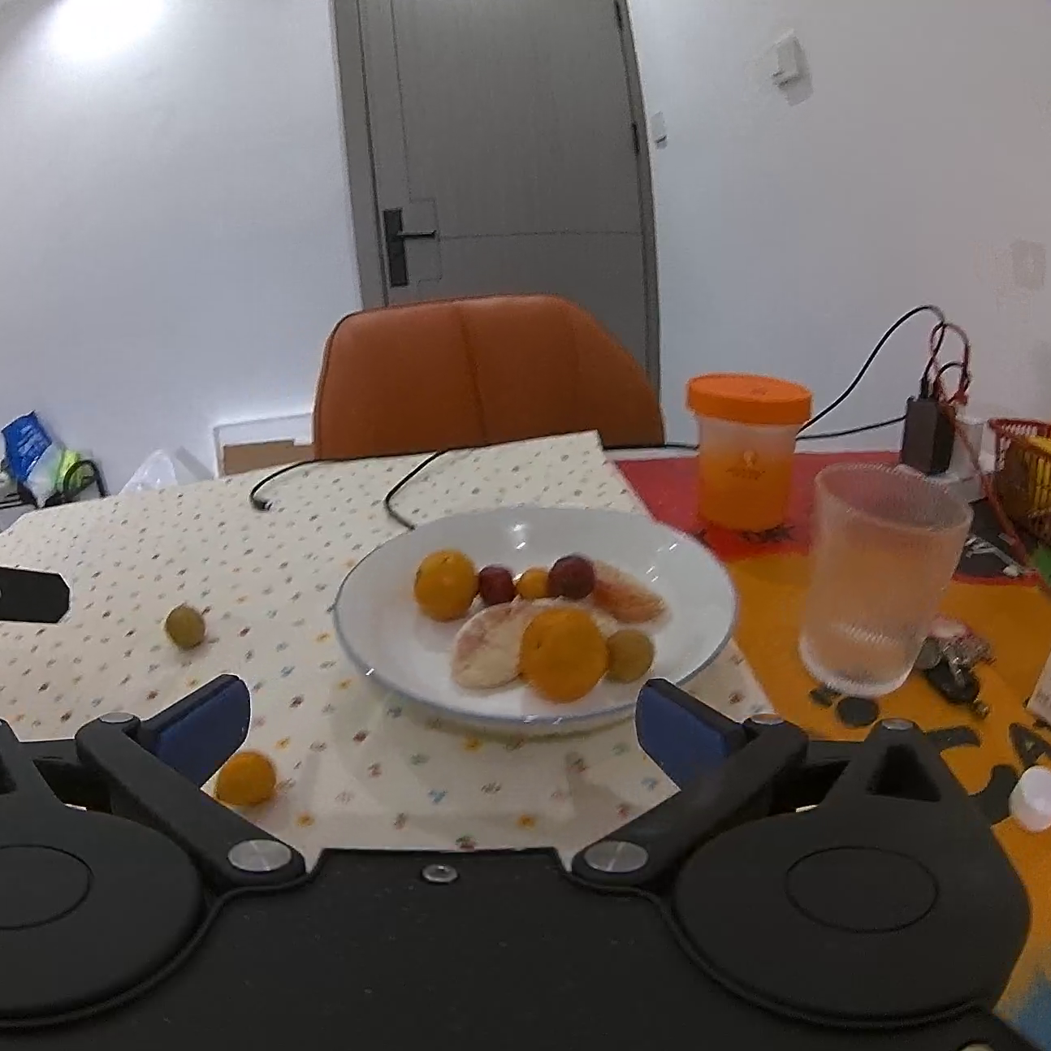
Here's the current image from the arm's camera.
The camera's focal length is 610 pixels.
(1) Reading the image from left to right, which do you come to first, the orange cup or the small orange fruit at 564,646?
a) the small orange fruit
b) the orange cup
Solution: a
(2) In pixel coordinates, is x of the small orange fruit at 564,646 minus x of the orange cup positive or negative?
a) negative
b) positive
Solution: a
